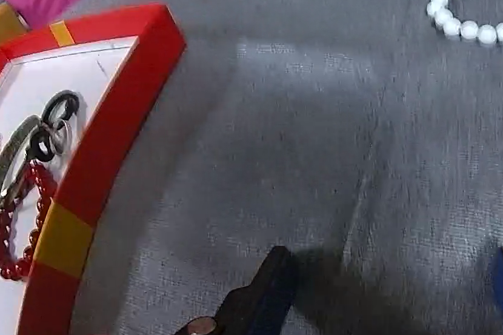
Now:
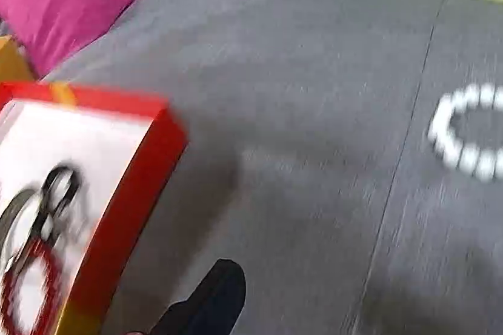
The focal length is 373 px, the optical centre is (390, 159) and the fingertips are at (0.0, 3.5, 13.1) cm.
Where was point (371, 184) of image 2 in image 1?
[370, 60]
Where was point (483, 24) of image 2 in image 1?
out of view
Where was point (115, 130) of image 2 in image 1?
[113, 52]
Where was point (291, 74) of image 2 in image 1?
out of view
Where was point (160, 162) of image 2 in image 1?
[157, 64]
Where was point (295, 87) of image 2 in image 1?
out of view
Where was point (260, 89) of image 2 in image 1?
out of view
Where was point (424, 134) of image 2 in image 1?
[423, 14]
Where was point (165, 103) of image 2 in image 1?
[161, 7]
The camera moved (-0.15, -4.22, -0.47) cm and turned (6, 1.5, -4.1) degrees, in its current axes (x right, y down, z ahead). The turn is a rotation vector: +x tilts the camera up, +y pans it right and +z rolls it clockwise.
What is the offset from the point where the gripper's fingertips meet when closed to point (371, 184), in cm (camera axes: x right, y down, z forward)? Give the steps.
Same point in image 1: (370, 60)
Lens distortion: small
Without the rotation = (370, 60) rotated by (-6, -1.5, 4.1) degrees = (366, 99)
Shift in y = 99 - 184 = -85 px
Pixels from centre = 99 - 159 = -60 px
Depth = (focal length * move down - pixels from centre * move ahead) / shift = (373 * (-4.22) - (-60) * (-0.47)) / (-85) = (-1574.06 - 28.2) / (-85) = -1602.26 / (-85) = 18.9 cm
Right of the camera = (x - centre x) * depth / focal length = (371 - 390) * 18.9 / 373 = -1.0 cm
Down from the camera = (y - centre y) * depth / focal length = (184 - 159) * 18.9 / 373 = 1.3 cm
From the fingertips = (right, down, depth) - fingertips = (-1.0, 1.3, 18.9) - (0.0, 3.5, 13.1) = (-1.0, -2.2, 5.8) cm
Between the fingers? no
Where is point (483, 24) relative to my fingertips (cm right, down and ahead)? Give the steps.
Same point in image 1: out of view, so can't triangulate
Depth ≈ 27.6 cm
Right of the camera ≈ 7.4 cm
Down from the camera ≈ -10.7 cm
From the fingertips = (right, down, depth) - fingertips = (7.4, -10.7, 27.6) - (0.0, 3.5, 13.1) = (7.4, -14.2, 14.5) cm
Between the fingers? no
